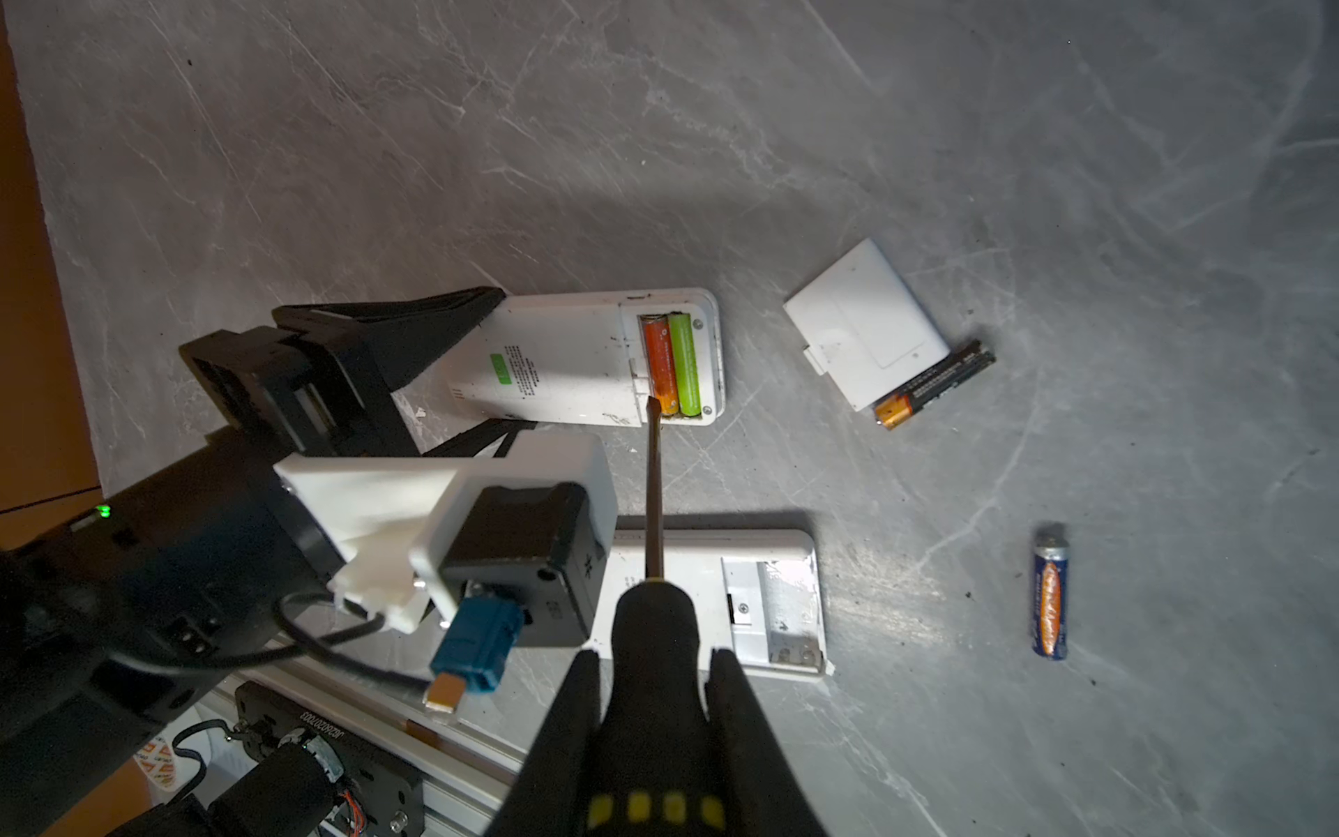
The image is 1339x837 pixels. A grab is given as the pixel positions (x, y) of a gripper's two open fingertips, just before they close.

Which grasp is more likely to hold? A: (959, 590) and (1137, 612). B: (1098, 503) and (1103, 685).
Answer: A

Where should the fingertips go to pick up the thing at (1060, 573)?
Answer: [[995, 589], [1096, 598]]

